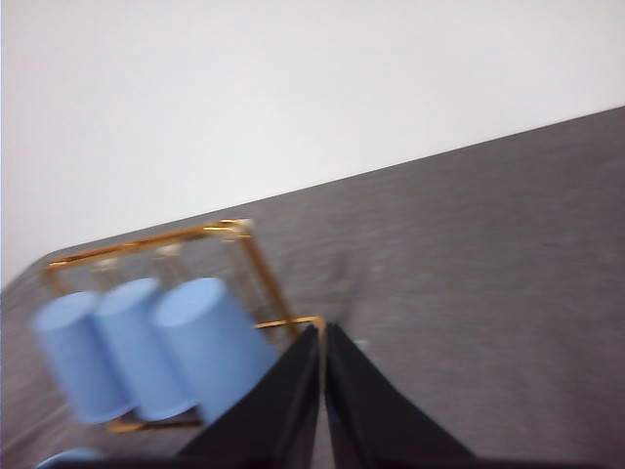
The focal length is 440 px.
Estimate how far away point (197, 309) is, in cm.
32.7
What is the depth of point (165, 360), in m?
0.381
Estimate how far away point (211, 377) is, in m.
0.328
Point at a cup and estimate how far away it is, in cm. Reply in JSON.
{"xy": [225, 356], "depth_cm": 32.8}
